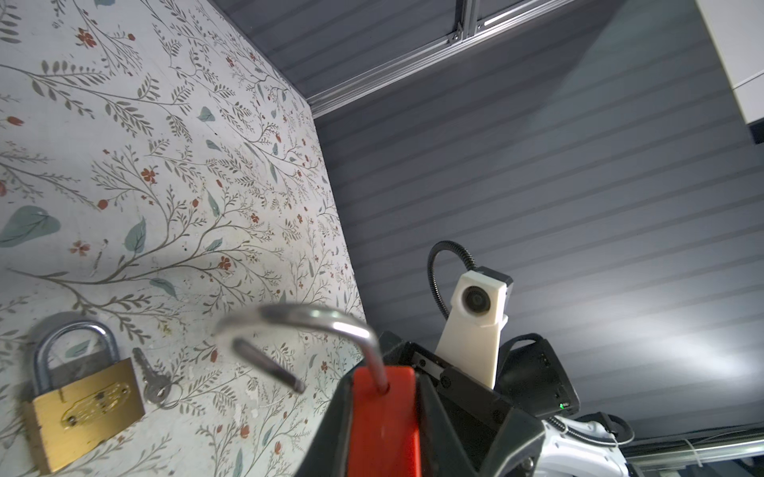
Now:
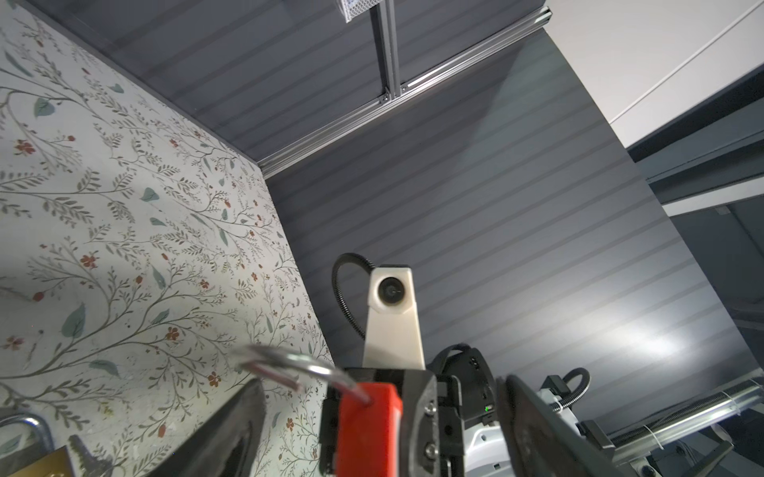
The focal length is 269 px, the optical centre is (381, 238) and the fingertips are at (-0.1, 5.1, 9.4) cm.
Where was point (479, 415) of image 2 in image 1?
[551, 412]
